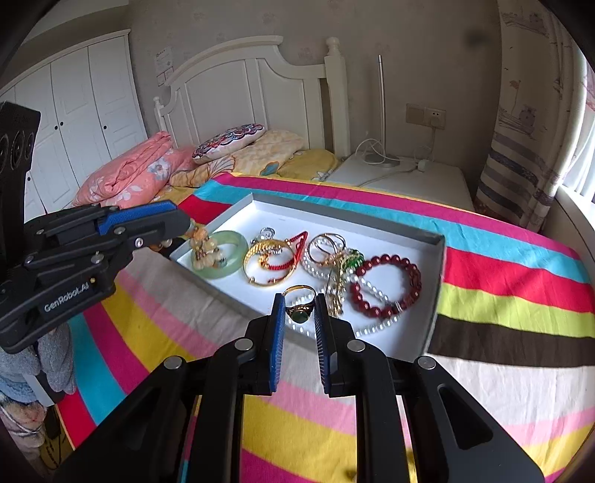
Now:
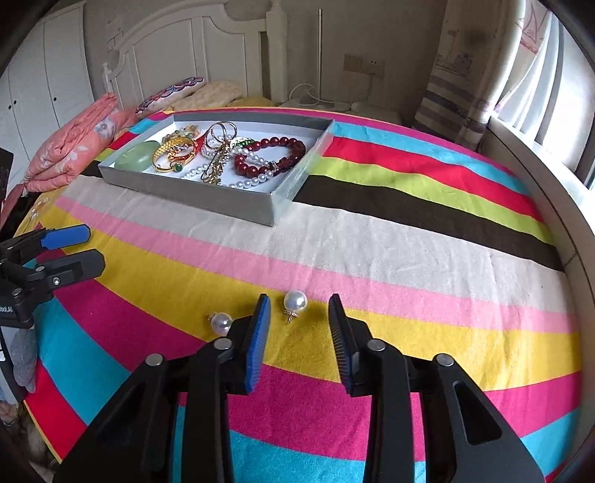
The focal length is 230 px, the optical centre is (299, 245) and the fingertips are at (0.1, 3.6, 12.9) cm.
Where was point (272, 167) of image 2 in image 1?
[396, 309]
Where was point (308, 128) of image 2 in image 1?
[413, 239]
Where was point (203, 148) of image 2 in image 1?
[304, 258]
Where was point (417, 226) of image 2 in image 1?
[511, 364]
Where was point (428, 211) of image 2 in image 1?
[520, 344]
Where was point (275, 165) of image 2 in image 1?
[399, 307]
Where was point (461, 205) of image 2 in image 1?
[542, 325]
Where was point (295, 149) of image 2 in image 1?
[413, 281]
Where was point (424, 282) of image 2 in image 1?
[508, 419]
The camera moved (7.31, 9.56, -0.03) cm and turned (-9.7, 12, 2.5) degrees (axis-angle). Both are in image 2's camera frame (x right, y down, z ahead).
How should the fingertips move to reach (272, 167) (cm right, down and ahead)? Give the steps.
Same point in image 1: (396, 309)
Lens distortion: too large to triangulate
Estimated depth ≈ 20.6 cm
Right of the camera ≈ -2.6 cm
Down from the camera ≈ -7.4 cm
From the fingertips = (right, down, depth) - fingertips = (-2.6, -7.4, 20.6) - (0.1, 3.6, 12.9) = (-2.7, -11.0, 7.7) cm
Would closing now pinch that exact spot? no
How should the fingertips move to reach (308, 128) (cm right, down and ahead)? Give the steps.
Same point in image 1: (413, 239)
Lens distortion: too large to triangulate
Estimated depth ≈ 26.6 cm
Right of the camera ≈ 1.1 cm
Down from the camera ≈ -15.0 cm
From the fingertips = (right, down, depth) - fingertips = (1.1, -15.0, 26.6) - (0.1, 3.6, 12.9) = (1.0, -18.6, 13.7) cm
Would closing now pinch that exact spot? no
